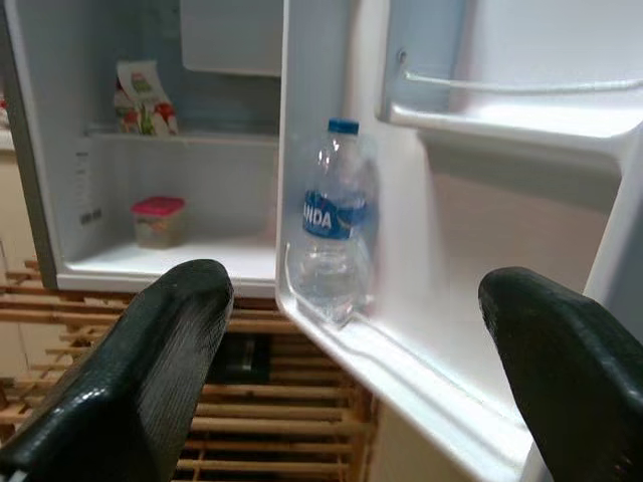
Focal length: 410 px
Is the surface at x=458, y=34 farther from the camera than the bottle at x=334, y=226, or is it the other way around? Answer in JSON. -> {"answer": "bottle at x=334, y=226"}
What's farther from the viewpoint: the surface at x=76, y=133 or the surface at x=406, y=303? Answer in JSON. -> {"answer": "surface at x=76, y=133"}
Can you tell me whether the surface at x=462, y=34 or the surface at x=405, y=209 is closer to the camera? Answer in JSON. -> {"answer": "surface at x=462, y=34"}
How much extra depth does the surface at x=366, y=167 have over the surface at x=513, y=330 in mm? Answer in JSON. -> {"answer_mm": 286}
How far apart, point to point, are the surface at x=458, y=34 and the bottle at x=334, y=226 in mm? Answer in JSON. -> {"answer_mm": 181}
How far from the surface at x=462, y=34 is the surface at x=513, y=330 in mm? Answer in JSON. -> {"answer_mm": 267}
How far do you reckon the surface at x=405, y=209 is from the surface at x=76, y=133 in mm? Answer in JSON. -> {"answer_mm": 473}
